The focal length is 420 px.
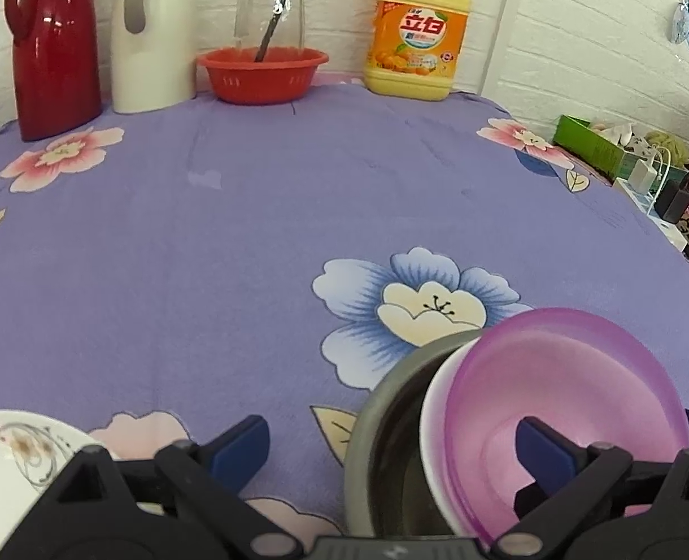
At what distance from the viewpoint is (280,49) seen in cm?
51.8

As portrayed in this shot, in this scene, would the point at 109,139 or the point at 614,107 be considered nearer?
the point at 109,139

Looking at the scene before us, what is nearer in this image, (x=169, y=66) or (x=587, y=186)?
(x=587, y=186)

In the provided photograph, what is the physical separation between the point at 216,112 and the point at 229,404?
42.4 cm

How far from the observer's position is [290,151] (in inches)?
15.81

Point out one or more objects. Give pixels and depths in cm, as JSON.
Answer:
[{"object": "tablecloth", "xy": [217, 261], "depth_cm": 26.1}]

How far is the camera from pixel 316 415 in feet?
0.600

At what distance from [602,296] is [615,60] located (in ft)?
2.718

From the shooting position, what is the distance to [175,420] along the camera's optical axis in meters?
0.173

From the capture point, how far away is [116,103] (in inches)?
19.66

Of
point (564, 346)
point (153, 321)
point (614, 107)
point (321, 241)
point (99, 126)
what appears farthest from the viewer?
point (614, 107)

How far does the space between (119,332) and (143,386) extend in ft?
0.138

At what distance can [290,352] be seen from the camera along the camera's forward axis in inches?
8.27

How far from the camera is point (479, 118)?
0.586 meters

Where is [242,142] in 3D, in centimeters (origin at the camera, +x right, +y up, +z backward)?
(-10.8, 14.4, -41.5)

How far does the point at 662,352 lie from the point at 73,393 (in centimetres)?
36.0

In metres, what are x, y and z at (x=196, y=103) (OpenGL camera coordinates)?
(-0.210, 0.246, -0.524)

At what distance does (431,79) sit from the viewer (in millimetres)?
608
